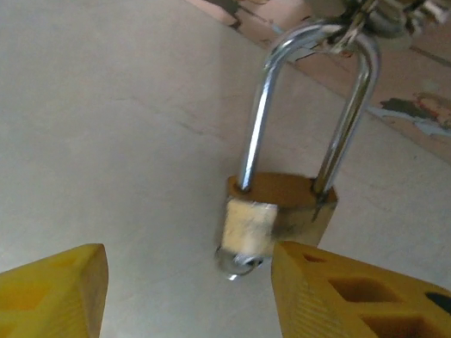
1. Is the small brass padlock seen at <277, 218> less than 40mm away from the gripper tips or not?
Yes
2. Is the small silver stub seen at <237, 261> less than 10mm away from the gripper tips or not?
No
